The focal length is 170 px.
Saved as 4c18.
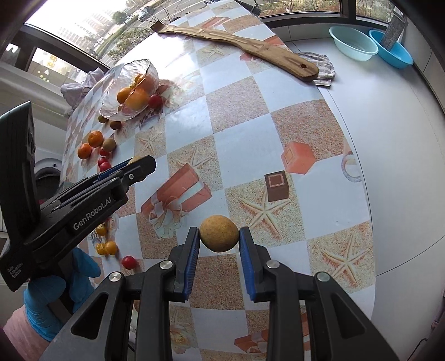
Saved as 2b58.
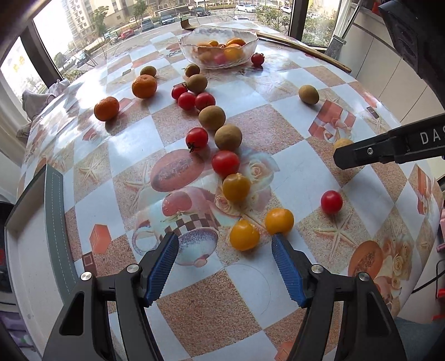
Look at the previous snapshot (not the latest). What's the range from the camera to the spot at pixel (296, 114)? 144 mm.
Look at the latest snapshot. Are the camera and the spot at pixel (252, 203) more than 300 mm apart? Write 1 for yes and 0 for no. 0
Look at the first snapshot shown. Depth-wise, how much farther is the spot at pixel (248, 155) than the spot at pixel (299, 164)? 23 mm behind.
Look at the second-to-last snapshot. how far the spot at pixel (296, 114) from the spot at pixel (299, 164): That's roughly 52 mm.
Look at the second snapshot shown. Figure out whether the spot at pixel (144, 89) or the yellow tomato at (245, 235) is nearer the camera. Pretty sure it's the yellow tomato at (245, 235).
